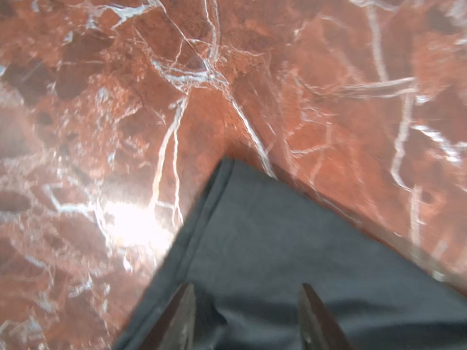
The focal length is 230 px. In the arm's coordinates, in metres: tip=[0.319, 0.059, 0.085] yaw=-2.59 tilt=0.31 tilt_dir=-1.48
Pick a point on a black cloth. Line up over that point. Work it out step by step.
Black cloth: at (260, 241)
Spot straight below the gripper: (231, 219)
Gap right in the picture ≈ 0.022 m
Gap up in the picture ≈ -0.019 m
Picture right, in the arm's axes = (cos(yaw), sin(yaw)) = (cos(-2.59), sin(-2.59)) = (-0.852, -0.524)
Picture up, in the arm's axes = (-sin(yaw), cos(yaw)) = (0.524, -0.852)
Move = gap right · picture right + gap up · picture up = 0.022 · (-0.852, -0.524) + (-0.019) · (0.524, -0.852) = (-0.029, 0.005) m
New position = tip + move = (0.319, 0.059) + (-0.029, 0.005) = (0.290, 0.064) m
Length of the move = √((-0.029)² + 0.005²) = 0.029 m
Lined up before moving (within 0.02 m)? 0.029 ≥ 0.02, so no
